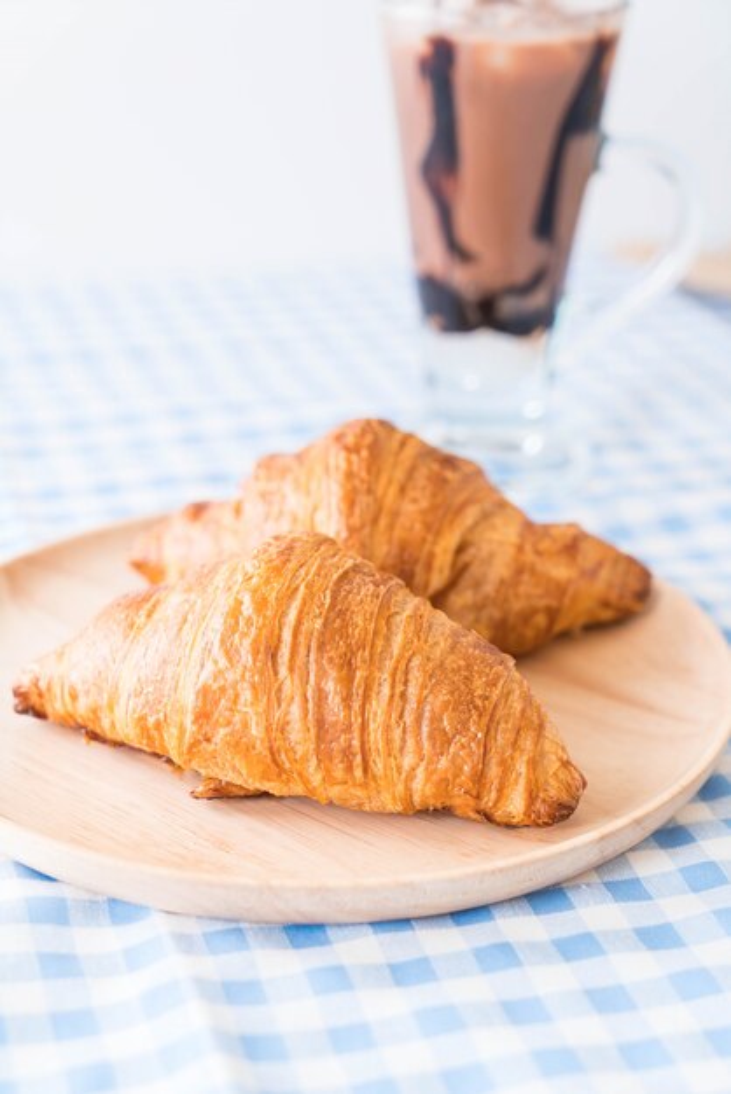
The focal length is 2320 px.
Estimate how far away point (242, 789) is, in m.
0.547
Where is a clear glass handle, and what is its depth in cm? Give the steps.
Position in the image: (658, 264)
Edges: (574, 364), (679, 156)
Size in the image = √((679 − 574)² + (364 − 156)²) = 233 px
Real size ≈ 7.7 cm
Distance = focal length × real size ÷ size in the image = 2320 × 7.7 ÷ 233 = 76.7 cm
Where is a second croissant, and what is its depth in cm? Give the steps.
Position in the image: (417, 535)
Edges: (158, 525), (647, 584)
Size in the image = √((647 − 158)² + (584 − 525)²) = 493 px
Real size ≈ 13.0 cm
Distance = focal length × real size ÷ size in the image = 2320 × 13.0 ÷ 493 = 61.2 cm
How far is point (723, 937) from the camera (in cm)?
52.5
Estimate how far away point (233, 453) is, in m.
0.765
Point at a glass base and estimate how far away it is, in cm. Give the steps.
Position in the image: (516, 455)
Edges: (424, 434), (586, 470)
Size in the image = √((586 − 424)² + (470 − 434)²) = 166 px
Real size ≈ 5.4 cm
Distance = focal length × real size ÷ size in the image = 2320 × 5.4 ÷ 166 = 75.5 cm
